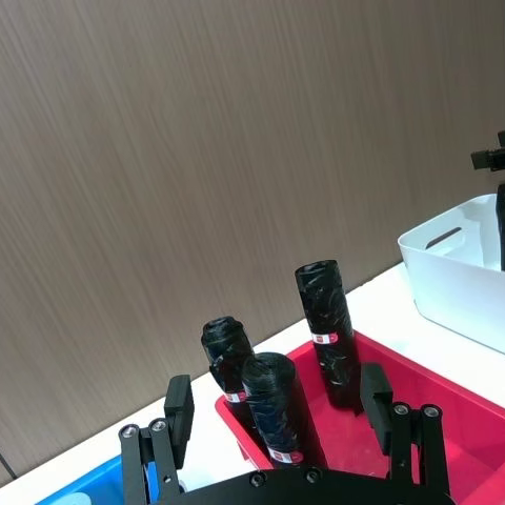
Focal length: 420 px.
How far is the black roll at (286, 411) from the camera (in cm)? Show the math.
Real size: about 4.0 cm
Edge pixels: (256, 422), (307, 405)
Size in pixels = sqrt((307 - 256)^2 + (422 - 405)^2) = 54 px
Depth = focal length * real size / size in pixels = 420 * 4.0 / 54 = 31.1 cm
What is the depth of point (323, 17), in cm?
58.6
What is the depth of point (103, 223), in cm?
50.9
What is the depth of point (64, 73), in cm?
46.1
